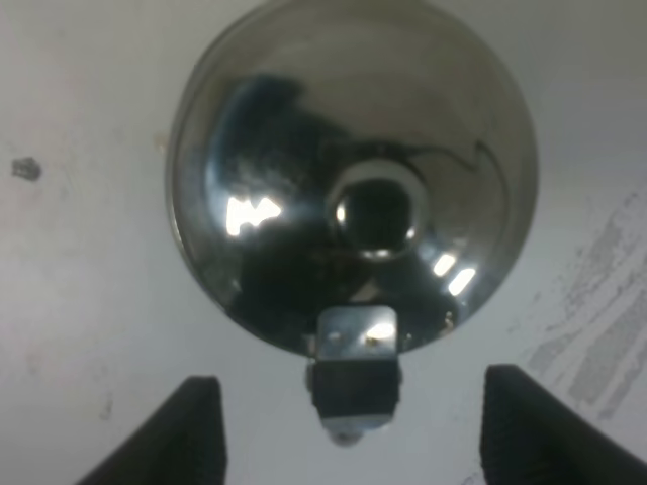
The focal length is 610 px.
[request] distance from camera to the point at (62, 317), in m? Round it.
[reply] It's 0.21 m away.
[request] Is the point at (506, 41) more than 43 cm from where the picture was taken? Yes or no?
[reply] no
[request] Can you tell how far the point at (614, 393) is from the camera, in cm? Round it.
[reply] About 24 cm.
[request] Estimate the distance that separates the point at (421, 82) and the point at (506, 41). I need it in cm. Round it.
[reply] Somewhere around 11 cm.
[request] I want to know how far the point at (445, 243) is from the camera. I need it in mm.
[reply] About 121 mm.
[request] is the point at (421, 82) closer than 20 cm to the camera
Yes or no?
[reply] yes
